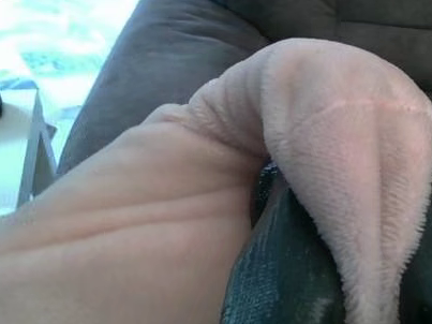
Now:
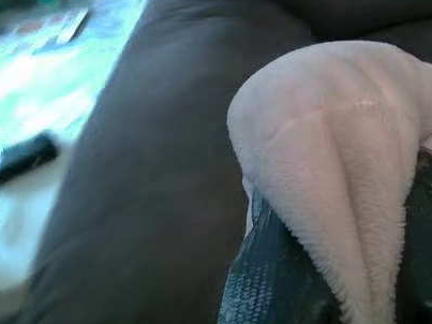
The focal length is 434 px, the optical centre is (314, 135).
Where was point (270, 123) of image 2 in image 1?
moved
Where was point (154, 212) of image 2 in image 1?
hidden
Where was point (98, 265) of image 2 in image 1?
hidden
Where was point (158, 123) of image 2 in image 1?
hidden
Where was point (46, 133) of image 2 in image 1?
out of view
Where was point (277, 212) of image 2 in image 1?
on the gripper
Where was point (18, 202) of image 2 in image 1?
out of view
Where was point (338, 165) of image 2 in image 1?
moved
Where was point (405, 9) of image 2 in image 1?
hidden
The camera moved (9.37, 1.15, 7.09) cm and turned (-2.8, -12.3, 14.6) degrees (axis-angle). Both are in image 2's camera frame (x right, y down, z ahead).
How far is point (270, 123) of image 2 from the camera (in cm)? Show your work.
In image 1: it moved, so can't triangulate
Depth by eye ≈ 6.6 cm
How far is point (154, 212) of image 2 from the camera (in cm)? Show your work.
In image 1: hidden, so can't triangulate
Depth by eye ≈ 30.4 cm
